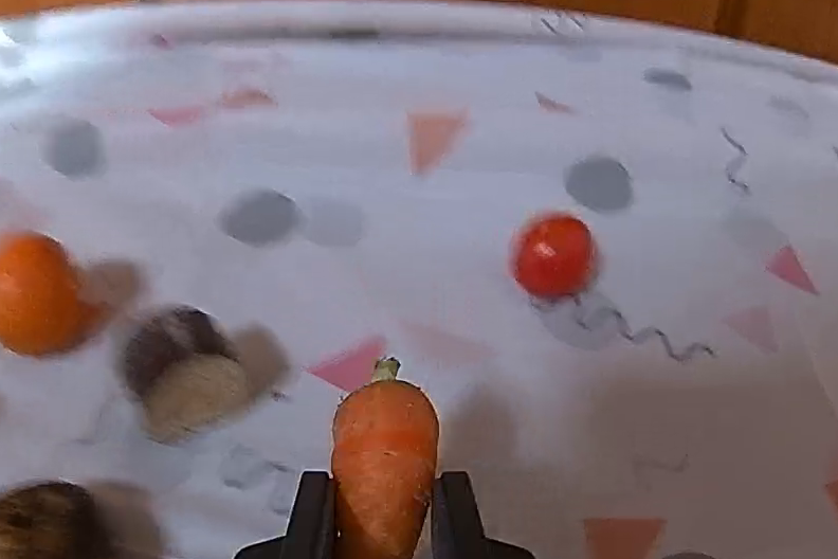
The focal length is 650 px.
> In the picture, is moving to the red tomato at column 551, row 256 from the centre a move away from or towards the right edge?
towards
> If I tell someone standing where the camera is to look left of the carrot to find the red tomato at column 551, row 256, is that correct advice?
no
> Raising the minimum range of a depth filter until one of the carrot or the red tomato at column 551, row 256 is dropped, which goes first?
the carrot
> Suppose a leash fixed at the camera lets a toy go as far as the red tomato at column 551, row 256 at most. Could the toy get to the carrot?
yes
